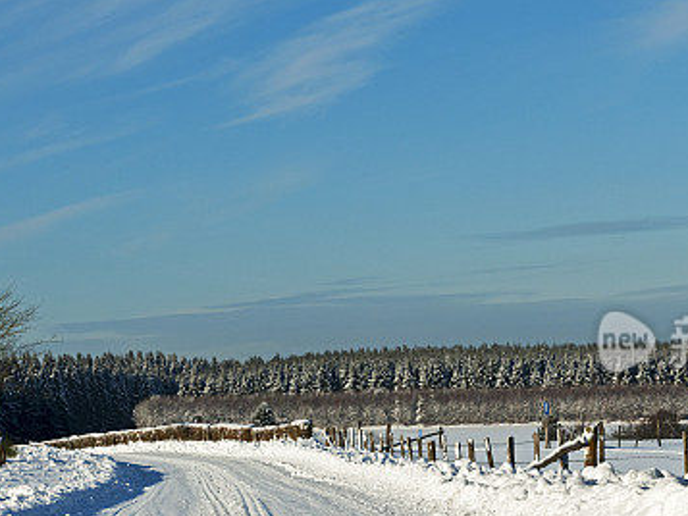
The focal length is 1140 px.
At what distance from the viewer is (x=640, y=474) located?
63.1 ft

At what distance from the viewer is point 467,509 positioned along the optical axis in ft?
71.3

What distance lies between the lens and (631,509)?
629 inches

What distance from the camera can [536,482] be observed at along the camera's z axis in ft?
69.1

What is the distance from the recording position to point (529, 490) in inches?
812

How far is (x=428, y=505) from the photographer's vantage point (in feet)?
78.0

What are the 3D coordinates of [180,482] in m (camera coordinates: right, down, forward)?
(-5.11, 7.02, 35.00)

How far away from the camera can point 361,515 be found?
21.1m

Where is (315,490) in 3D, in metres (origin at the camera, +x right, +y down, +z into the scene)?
(-0.76, 6.08, 29.52)

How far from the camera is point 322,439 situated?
63646mm

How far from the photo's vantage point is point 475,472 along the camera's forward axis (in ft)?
86.7

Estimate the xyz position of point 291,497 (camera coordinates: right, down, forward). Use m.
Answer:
(-1.21, 5.60, 26.25)

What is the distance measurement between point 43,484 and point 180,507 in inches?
295

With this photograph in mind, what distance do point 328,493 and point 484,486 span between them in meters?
5.72
